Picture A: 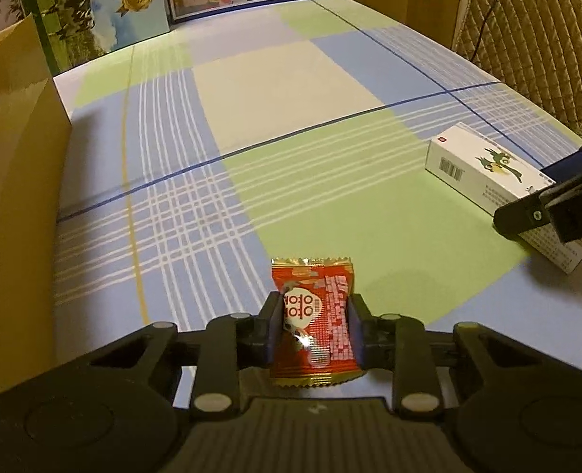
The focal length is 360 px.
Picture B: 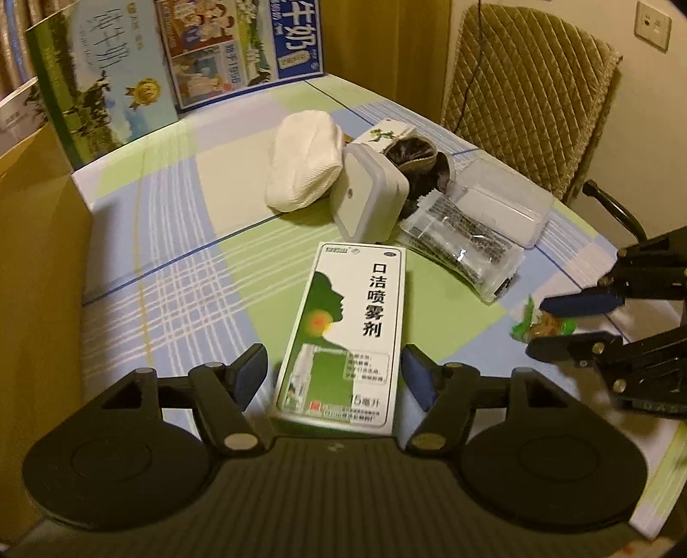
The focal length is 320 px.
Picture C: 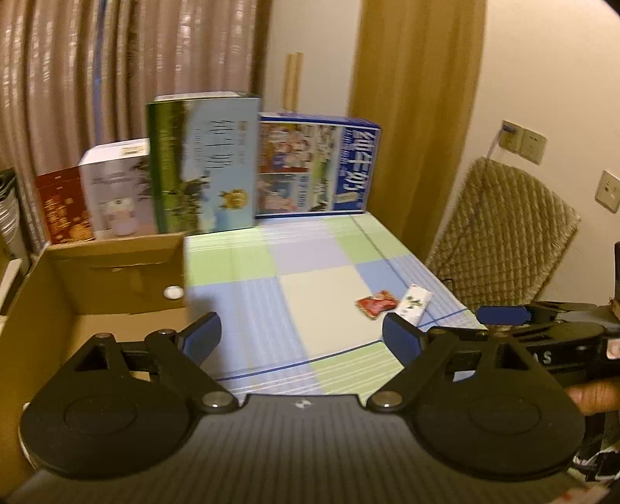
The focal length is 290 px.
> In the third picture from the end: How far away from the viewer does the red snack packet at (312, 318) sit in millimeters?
151
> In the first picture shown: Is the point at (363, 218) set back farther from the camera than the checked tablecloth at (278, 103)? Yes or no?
No
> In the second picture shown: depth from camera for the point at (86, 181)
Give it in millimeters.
352
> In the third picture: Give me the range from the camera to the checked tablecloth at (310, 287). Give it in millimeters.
476
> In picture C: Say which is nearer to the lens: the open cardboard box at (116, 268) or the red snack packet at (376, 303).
open cardboard box
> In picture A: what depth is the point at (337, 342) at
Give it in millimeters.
145
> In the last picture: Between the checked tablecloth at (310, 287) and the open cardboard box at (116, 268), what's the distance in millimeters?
302
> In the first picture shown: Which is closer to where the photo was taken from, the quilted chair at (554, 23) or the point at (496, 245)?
point at (496, 245)
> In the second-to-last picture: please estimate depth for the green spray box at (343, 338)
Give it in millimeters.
145
